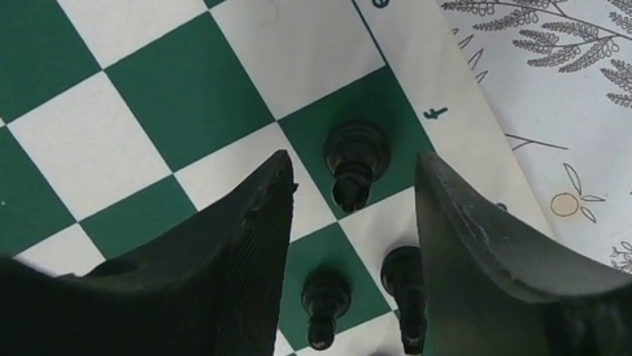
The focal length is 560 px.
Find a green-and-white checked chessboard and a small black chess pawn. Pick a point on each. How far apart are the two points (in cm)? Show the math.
Green-and-white checked chessboard: pixel (87, 33), depth ≈ 16.0 cm
Small black chess pawn: pixel (400, 273), depth ≈ 16.9 cm
Gap in the image plane ≈ 11.5 cm
Depth gap = 16.9 - 16.0 = 0.9 cm
Distance = sqrt(gap in the image plane^2 + depth gap^2) = sqrt(11.5^2 + 0.9^2) = 11.5 cm
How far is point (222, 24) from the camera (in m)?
0.16
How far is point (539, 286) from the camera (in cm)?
6.2
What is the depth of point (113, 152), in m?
0.17
